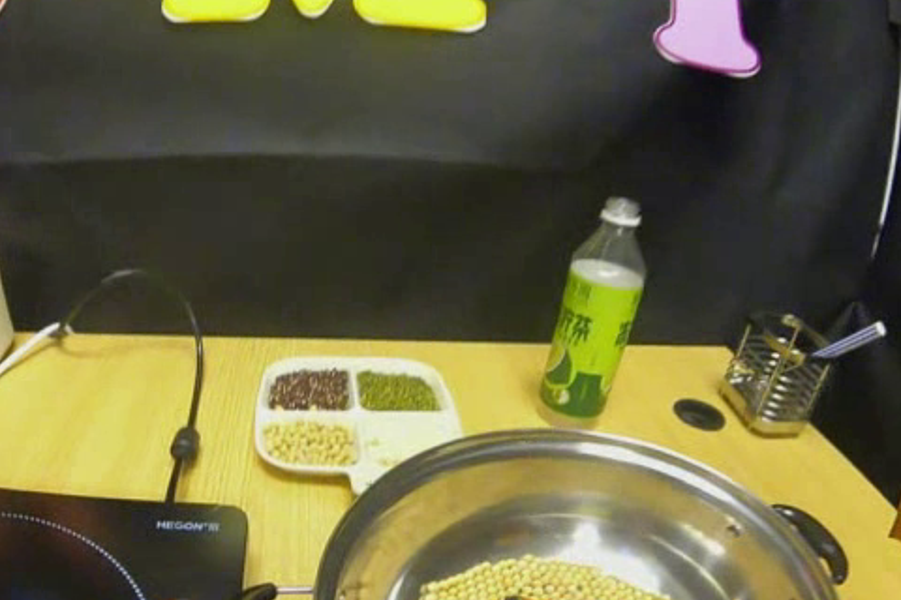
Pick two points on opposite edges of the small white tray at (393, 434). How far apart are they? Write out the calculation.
Actual size ≈ 15.2 cm
Opposite edges: (256, 424), (460, 424)
Size in the image = 460 − 256 = 204 px
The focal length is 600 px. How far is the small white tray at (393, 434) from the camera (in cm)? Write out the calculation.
Depth = focal length × actual size ÷ size in the image = 600 × 15.2 ÷ 204 = 44.7 cm
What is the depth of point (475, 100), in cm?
58.6
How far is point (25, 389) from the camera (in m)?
0.459
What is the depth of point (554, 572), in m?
0.297
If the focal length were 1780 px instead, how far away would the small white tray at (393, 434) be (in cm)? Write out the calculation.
Depth = focal length × actual size ÷ size in the image = 1780 × 15.2 ÷ 204 = 132.6 cm
